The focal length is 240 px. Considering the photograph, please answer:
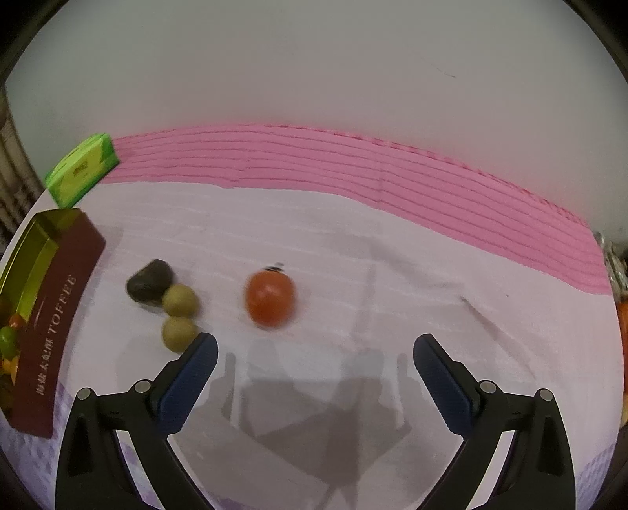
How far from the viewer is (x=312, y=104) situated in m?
0.270

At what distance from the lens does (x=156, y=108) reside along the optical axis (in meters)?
0.285

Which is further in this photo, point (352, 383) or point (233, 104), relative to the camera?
point (233, 104)

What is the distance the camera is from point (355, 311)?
15.9 cm

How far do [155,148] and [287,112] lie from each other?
8.50 inches

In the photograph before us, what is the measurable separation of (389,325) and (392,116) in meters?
0.263

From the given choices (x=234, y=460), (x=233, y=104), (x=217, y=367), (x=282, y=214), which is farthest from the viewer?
(x=233, y=104)

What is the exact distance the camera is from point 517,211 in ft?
0.774

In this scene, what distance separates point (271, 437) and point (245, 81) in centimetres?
38.7

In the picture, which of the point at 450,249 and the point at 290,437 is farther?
the point at 450,249

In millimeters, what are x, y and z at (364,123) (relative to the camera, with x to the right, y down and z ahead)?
(66, -191, 277)

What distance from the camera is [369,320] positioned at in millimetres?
155

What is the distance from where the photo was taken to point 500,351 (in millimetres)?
140

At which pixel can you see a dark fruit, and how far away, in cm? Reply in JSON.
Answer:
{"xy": [149, 281], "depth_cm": 13.7}

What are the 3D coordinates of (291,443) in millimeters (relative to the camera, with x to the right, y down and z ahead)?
(-14, 103, 112)

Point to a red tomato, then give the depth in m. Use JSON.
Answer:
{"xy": [270, 299], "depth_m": 0.137}

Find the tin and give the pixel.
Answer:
[59, 298]

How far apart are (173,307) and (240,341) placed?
0.050m

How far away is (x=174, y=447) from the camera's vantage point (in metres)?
0.101

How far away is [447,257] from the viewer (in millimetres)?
185
